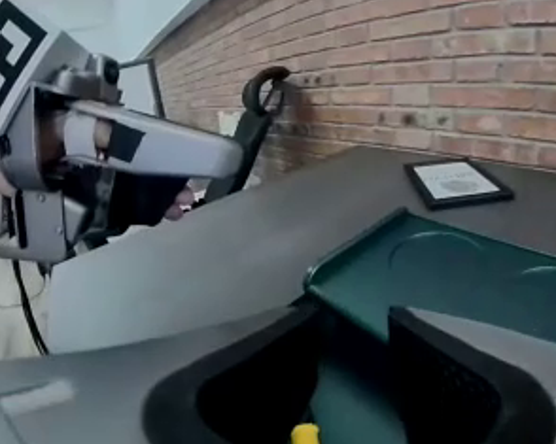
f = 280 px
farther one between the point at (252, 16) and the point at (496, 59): the point at (252, 16)
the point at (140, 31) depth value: 1932 millimetres
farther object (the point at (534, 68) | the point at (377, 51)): the point at (377, 51)
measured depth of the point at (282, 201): 548 millimetres
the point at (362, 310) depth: 193 millimetres
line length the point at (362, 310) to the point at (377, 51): 676 millimetres
